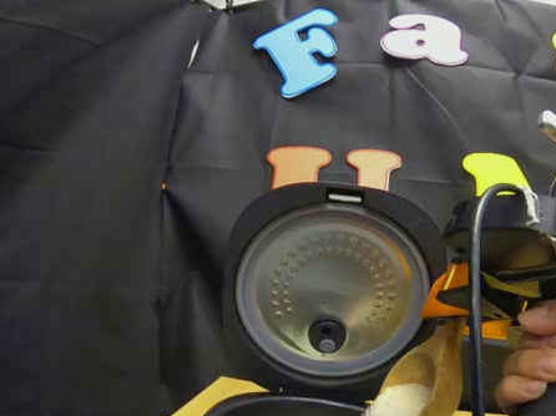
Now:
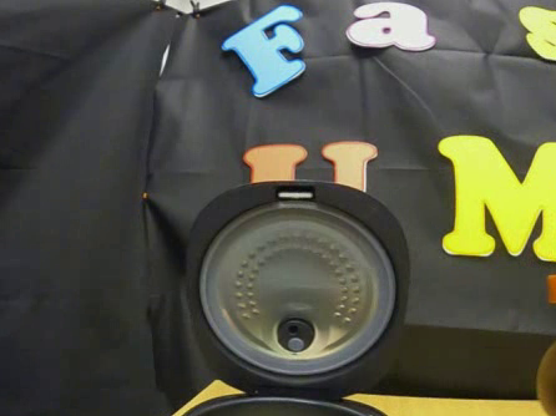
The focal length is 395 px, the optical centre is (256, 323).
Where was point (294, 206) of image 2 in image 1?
[342, 209]
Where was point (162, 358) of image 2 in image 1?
[168, 351]
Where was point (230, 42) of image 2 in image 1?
[261, 41]
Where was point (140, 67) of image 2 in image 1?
[169, 58]
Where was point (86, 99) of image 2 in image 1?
[114, 85]
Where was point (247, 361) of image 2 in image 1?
[276, 360]
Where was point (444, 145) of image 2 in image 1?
[469, 160]
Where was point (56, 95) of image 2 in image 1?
[85, 79]
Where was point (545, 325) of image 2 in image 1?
hidden
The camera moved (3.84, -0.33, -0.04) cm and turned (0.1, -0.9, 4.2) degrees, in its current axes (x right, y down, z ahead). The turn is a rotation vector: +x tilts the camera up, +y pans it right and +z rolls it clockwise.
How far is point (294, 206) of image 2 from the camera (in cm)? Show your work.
Same point in image 1: (342, 209)
Lens distortion: too large to triangulate
Depth by eye ≈ 32.4 cm
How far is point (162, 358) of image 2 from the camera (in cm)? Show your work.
Same point in image 1: (168, 351)
Lens distortion: small
Without the rotation = (168, 351) rotated by (-0.1, 0.9, -4.2) degrees = (177, 358)
Shift in x = 177 − 162 = 15 px
Pixels from centre = 177 − 256 = -79 px
Depth = (focal length × move right − pixels from centre × move ahead) / shift = (395 × 3.84 − (-79) × (-0.04)) / 15 = (1516.8 − 3.16) / 15 = 1513.64 / 15 = 100.9 cm
